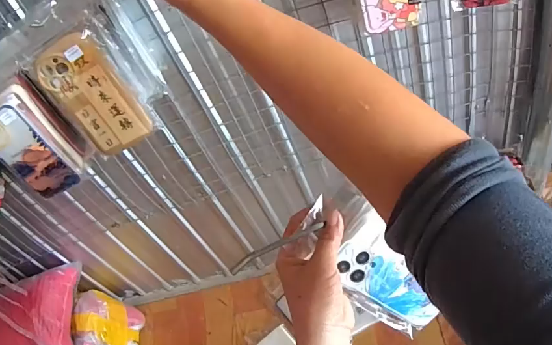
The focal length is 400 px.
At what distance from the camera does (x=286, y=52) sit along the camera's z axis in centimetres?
25.7

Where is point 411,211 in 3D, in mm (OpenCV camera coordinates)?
(76, 21, 215)

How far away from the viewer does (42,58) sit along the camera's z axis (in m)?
0.392

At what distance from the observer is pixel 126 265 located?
951 millimetres

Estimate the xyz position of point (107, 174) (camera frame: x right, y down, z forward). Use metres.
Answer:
(-0.321, -0.002, 0.714)

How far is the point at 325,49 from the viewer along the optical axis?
248 millimetres

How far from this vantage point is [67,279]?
2.823 feet

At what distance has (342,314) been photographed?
32.8 centimetres

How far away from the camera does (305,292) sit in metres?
0.323

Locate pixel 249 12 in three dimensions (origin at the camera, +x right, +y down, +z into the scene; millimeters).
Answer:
(-19, -116, 273)

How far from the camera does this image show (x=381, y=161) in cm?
23.2

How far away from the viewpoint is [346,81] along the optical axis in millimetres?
236

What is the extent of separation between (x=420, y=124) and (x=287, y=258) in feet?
0.608
